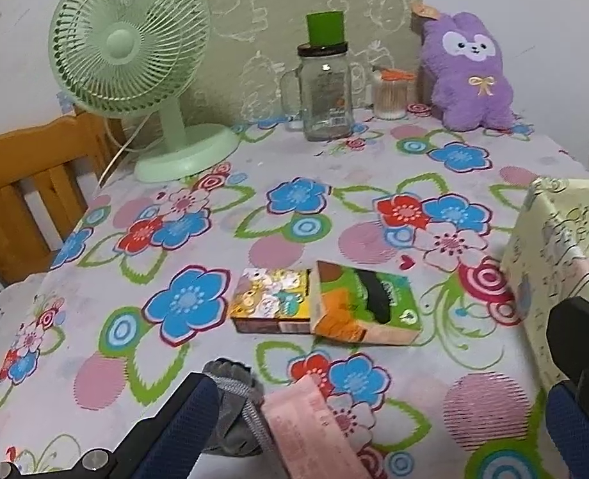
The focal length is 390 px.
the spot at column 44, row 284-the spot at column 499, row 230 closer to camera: the spot at column 499, row 230
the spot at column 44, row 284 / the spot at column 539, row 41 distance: 88 cm
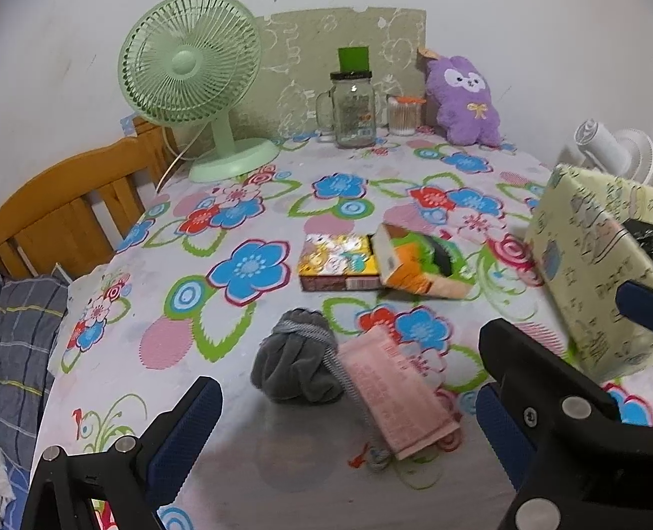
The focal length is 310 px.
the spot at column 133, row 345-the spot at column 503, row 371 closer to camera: the spot at column 503, row 371
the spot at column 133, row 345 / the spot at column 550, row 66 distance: 97 cm
